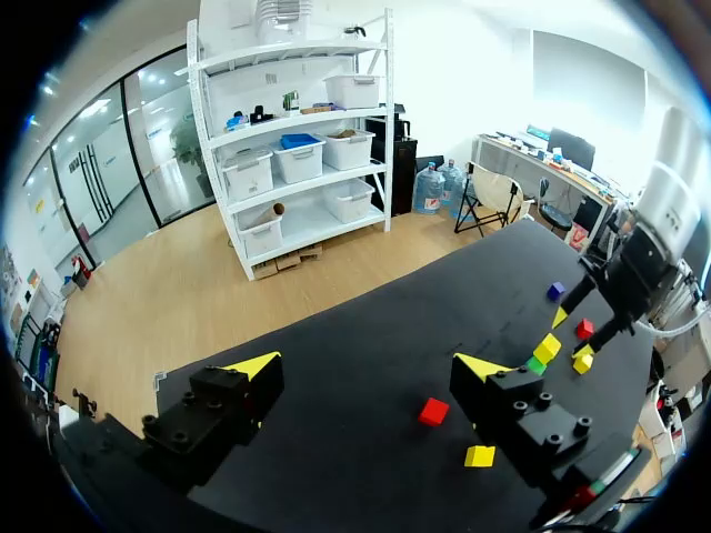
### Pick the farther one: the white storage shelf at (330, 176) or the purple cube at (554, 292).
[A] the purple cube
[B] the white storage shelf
B

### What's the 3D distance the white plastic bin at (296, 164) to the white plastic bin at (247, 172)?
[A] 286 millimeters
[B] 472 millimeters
A

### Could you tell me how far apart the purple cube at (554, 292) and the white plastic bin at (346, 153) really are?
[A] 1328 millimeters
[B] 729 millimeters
A

